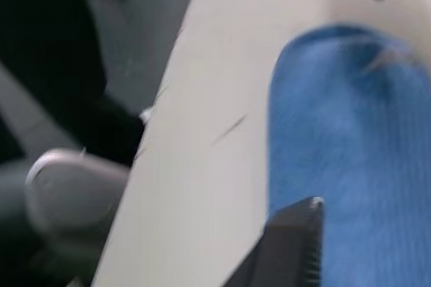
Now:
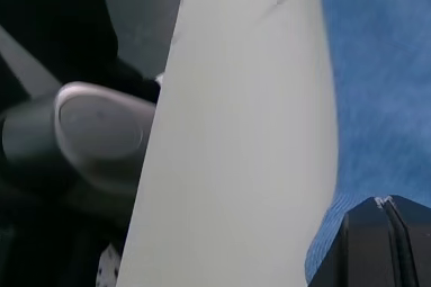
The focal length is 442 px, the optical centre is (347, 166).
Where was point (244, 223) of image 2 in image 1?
out of view
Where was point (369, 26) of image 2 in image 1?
[305, 161]
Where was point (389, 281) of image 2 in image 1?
on the gripper
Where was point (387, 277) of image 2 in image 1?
on the gripper
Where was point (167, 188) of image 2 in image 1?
out of view
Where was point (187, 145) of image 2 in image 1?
[134, 259]
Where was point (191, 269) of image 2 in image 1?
out of view
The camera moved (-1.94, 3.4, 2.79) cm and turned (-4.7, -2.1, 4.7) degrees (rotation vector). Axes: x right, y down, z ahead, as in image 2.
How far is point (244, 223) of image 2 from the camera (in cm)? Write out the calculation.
In image 1: out of view, so can't triangulate
Depth by eye: about 12.5 cm
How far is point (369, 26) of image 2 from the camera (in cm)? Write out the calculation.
In image 1: (305, 161)
Lens distortion: small
Without the rotation = (305, 161) rotated by (4.7, 2.1, -4.7) degrees = (319, 128)
Shift in y = 128 - 26 = 102 px
Pixels from centre = 128 - 166 = -38 px
Depth = (focal length * move down - pixels from centre * move ahead) / shift = (442 * 3.4 - (-38) * 2.79) / 102 = (1502.8 - (-106.02)) / 102 = 1608.82 / 102 = 15.8 cm
